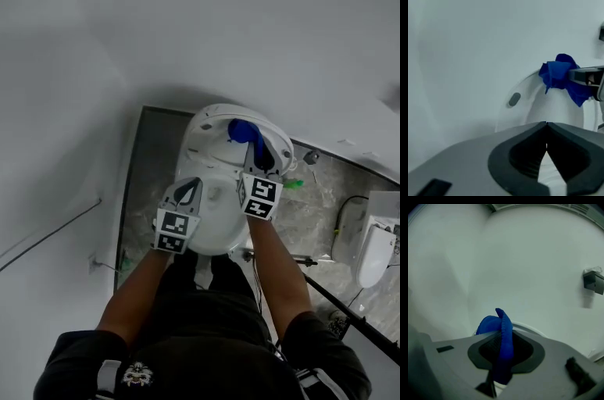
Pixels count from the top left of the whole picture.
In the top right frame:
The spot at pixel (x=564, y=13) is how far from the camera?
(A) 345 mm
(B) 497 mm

A

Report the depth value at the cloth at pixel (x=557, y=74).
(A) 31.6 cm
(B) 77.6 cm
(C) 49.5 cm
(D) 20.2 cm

D

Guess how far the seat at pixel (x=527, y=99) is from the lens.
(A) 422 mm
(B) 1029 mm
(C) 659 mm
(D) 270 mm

D

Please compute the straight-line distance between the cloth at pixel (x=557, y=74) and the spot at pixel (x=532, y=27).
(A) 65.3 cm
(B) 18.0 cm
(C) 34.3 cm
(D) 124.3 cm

C

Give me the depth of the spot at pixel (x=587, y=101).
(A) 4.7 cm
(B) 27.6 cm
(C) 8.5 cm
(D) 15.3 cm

B

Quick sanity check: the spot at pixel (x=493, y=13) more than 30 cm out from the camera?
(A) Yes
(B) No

A

